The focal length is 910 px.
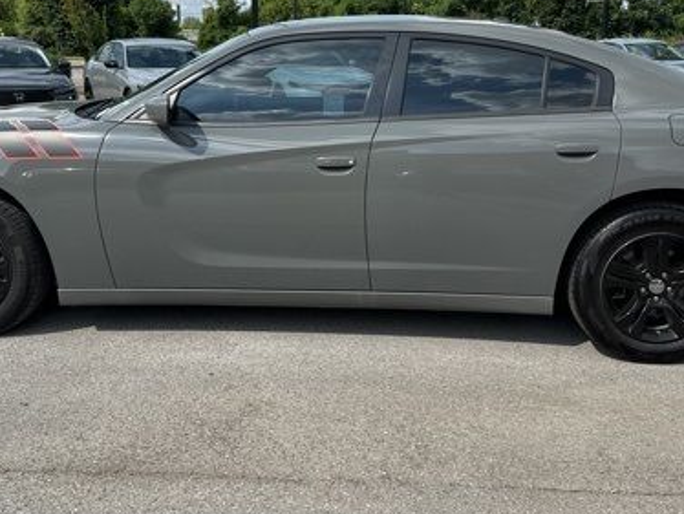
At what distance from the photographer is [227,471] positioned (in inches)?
128

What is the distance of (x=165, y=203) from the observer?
4233 millimetres

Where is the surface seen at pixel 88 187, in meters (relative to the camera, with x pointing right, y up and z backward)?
(-1.18, 0.33, -4.26)

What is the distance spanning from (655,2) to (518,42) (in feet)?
244

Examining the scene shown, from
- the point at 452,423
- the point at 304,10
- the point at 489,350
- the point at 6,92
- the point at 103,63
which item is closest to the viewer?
the point at 452,423

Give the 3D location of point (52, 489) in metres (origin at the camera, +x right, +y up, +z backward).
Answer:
(-0.97, -0.78, -3.13)

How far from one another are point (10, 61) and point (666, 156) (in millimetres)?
11426

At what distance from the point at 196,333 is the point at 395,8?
5903 centimetres

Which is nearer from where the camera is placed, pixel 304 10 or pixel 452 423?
pixel 452 423

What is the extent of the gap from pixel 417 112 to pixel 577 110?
0.73 metres

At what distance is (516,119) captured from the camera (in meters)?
4.13

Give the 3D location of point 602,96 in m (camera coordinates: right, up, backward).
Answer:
(1.21, 0.75, -4.15)

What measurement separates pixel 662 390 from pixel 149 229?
2.42m

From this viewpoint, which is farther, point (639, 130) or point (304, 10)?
point (304, 10)

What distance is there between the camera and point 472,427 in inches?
141

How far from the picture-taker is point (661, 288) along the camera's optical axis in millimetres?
4160

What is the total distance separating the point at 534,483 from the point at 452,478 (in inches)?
11.1

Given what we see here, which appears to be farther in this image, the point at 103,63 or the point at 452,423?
the point at 103,63

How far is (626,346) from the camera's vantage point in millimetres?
4188

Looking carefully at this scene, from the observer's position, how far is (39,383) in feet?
13.2

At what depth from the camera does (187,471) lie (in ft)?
10.7

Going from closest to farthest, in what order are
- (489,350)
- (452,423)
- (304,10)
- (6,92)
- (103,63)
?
(452,423), (489,350), (6,92), (103,63), (304,10)

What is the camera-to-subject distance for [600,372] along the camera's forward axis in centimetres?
413
